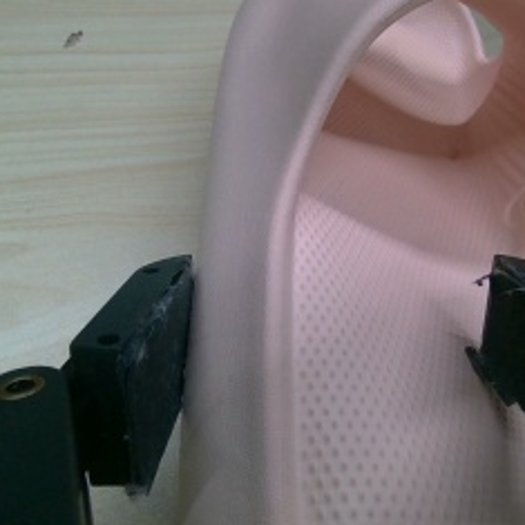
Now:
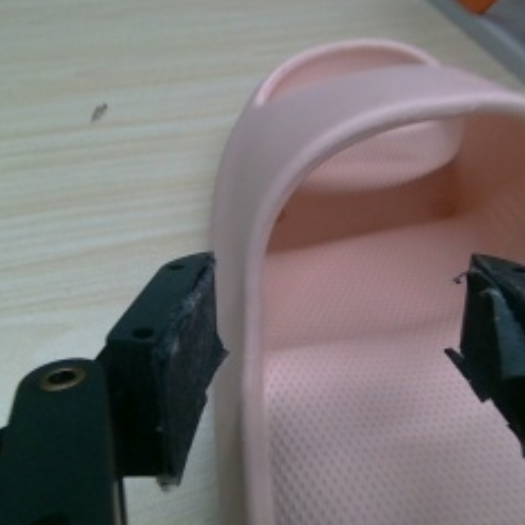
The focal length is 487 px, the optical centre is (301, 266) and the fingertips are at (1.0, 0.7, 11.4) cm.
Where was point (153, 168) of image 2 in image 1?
[129, 98]
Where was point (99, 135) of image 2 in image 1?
[73, 60]
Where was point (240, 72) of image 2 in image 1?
[227, 11]
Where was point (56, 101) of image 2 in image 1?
[29, 24]
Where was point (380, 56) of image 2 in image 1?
out of view
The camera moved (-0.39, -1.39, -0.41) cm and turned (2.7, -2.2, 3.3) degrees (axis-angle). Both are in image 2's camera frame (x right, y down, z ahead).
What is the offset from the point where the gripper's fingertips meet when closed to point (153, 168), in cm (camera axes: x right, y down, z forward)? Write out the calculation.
Same point in image 1: (129, 98)
Lens distortion: small
Without the rotation = (129, 98) rotated by (-2.7, 2.2, -3.3) degrees = (144, 135)
Shift in y = 135 − 168 = -33 px
Pixels from centre = 135 − 266 = -131 px
Depth = (focal length × move down − pixels from centre × move ahead) / shift = (487 × (-1.39) − (-131) × (-0.41)) / (-33) = (-676.93 − 53.71) / (-33) = -730.64 / (-33) = 22.1 cm
Right of the camera = (x − centre x) × depth / focal length = (153 − 301) × 22.1 / 487 = -6.7 cm
Down from the camera = (y − centre y) × depth / focal length = (168 − 266) × 22.1 / 487 = -4.4 cm
From the fingertips = (right, down, depth) − fingertips = (-6.7, -4.4, 22.1) − (1.0, 0.7, 11.4) = (-7.7, -5.1, 10.7) cm
Would closing now pinch that exact spot? no
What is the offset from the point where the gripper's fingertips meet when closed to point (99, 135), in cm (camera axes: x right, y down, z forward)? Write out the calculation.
Same point in image 1: (73, 60)
Lens distortion: small
Without the rotation = (73, 60) rotated by (-2.7, 2.2, -3.3) degrees = (89, 102)
Shift in y = 102 − 135 = -33 px
Pixels from centre = 102 − 266 = -164 px
Depth = (focal length × move down − pixels from centre × move ahead) / shift = (487 × (-1.39) − (-164) × (-0.41)) / (-33) = (-676.93 − 67.24) / (-33) = -744.17 / (-33) = 22.6 cm
Right of the camera = (x − centre x) × depth / focal length = (99 − 301) × 22.6 / 487 = -9.4 cm
Down from the camera = (y − centre y) × depth / focal length = (135 − 266) × 22.6 / 487 = -6.1 cm
From the fingertips = (right, down, depth) − fingertips = (-9.4, -6.1, 22.6) − (1.0, 0.7, 11.4) = (-10.4, -6.8, 11.2) cm
Would closing now pinch that exact spot? no
